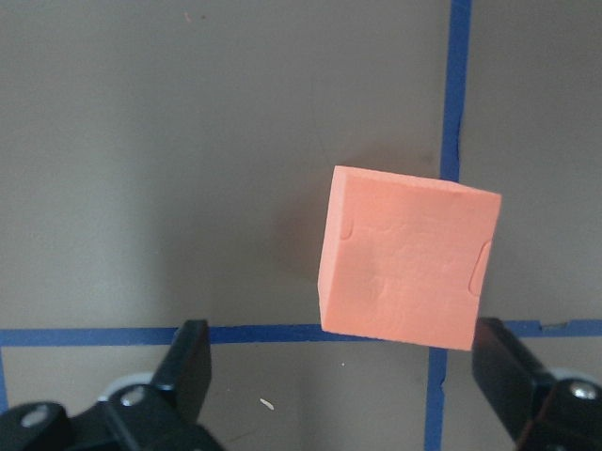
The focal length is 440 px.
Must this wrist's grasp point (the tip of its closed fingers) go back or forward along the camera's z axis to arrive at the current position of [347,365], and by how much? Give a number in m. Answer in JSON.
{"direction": "forward", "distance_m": 0.082}

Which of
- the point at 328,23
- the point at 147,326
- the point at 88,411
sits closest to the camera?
the point at 88,411

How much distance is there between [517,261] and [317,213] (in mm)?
109

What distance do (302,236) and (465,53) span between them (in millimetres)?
121

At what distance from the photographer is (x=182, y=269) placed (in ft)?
0.758

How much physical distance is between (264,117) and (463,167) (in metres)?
0.103

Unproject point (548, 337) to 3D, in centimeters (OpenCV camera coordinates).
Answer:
(13.2, 6.2, 24.0)

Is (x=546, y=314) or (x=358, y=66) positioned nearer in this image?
(x=358, y=66)

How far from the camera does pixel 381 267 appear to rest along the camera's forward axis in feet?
0.558

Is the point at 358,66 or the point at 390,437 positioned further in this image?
the point at 390,437

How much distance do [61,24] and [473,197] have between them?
0.670 feet

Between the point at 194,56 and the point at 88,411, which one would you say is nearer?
the point at 88,411

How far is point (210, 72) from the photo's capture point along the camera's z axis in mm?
214

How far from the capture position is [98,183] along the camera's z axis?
22.3 centimetres

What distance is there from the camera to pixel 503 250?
231mm

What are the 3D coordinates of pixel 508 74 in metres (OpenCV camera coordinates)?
(0.098, -0.073, 0.215)

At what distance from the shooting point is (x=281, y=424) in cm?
24.7

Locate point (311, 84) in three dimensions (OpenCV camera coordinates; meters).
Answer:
(0.002, -0.069, 0.215)

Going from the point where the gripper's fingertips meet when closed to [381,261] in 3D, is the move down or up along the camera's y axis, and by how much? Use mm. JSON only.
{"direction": "up", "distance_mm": 24}

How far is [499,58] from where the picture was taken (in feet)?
0.702

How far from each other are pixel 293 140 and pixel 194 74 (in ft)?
0.189

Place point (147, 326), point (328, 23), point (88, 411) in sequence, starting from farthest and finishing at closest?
point (147, 326)
point (328, 23)
point (88, 411)

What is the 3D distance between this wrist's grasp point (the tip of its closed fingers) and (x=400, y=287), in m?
0.030

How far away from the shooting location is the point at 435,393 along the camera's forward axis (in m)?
0.245

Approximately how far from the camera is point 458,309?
17.2 cm

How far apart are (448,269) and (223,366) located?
0.137 m

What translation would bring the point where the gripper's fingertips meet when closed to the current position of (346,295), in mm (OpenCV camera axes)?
(3, -11, 12)
